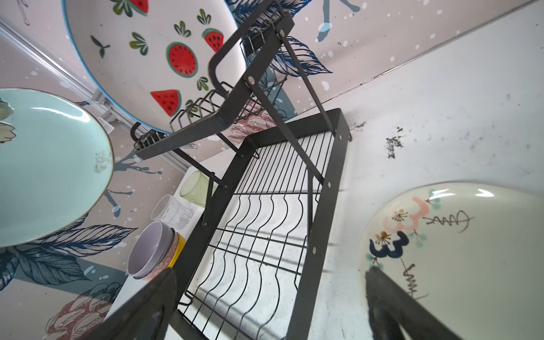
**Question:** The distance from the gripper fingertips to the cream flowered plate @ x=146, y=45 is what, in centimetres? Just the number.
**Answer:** 26.2

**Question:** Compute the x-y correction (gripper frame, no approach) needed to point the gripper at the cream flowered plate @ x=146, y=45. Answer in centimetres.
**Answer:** left: 14.0 and up: 10.6

